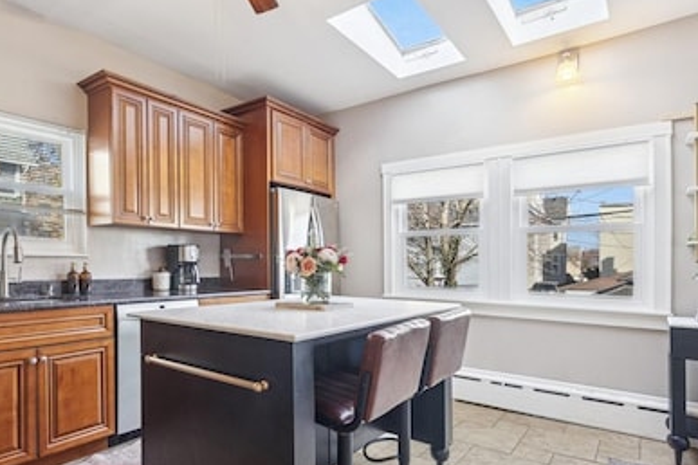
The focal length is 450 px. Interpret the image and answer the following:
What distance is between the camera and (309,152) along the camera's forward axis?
4409 millimetres

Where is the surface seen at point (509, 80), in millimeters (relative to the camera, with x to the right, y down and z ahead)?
(1234, -1192, 3886)

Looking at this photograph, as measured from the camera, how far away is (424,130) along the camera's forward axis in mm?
4265

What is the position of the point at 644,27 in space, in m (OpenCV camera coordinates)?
(1.95, -1.36, 3.44)

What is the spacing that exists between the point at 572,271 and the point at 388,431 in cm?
214

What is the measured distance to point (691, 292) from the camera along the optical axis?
128 inches

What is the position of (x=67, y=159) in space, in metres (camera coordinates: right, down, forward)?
(-2.03, -0.52, 3.06)

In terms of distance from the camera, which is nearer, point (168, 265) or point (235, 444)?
point (235, 444)

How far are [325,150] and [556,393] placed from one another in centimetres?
294

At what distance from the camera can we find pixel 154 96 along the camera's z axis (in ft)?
10.9

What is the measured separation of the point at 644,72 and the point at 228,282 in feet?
11.8

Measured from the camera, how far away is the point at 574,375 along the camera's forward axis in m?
3.49

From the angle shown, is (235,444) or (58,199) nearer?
(235,444)

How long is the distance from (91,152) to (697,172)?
4.06 metres

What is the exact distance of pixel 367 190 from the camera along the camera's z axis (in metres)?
4.56

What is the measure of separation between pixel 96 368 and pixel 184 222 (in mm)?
1382

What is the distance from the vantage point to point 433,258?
168 inches

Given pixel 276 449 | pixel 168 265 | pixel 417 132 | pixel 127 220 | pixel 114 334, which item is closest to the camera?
pixel 276 449

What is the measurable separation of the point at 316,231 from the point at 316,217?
144 mm

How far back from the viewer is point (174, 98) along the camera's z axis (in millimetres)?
3464

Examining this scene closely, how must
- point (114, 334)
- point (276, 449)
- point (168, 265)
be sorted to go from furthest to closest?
point (168, 265), point (114, 334), point (276, 449)

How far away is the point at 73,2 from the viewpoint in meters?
2.78

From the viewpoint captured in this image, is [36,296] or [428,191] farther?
[428,191]
